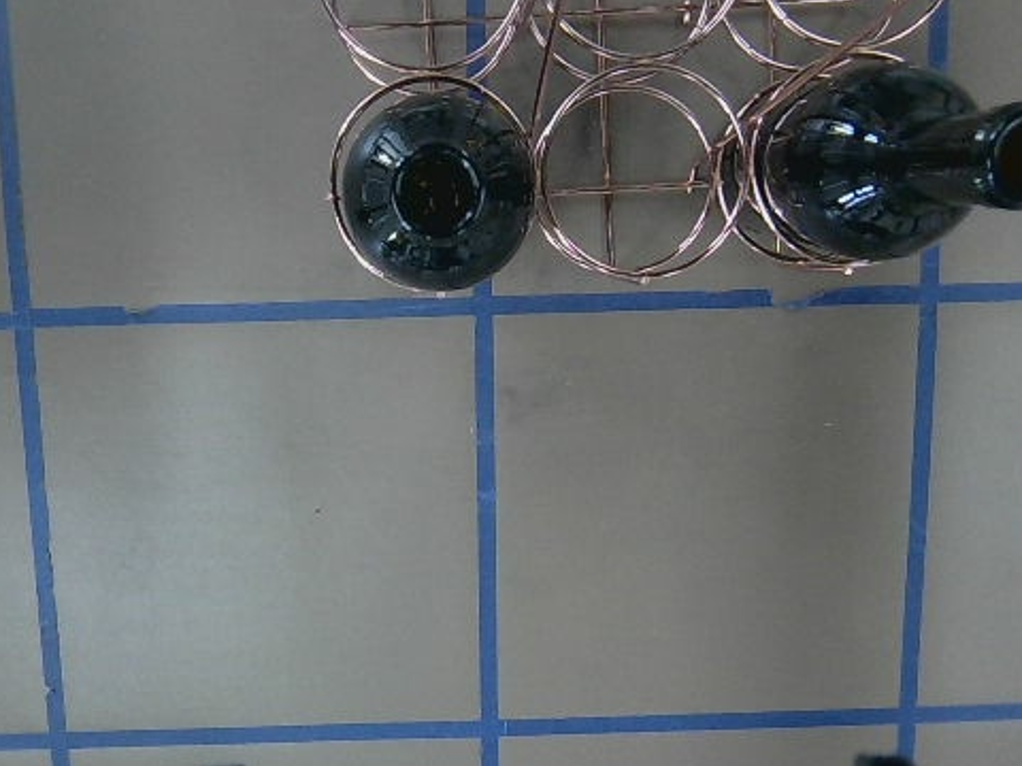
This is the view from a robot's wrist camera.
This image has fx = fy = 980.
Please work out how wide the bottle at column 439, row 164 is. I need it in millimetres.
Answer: 69 millimetres
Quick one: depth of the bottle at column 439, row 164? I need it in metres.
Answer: 0.262 metres
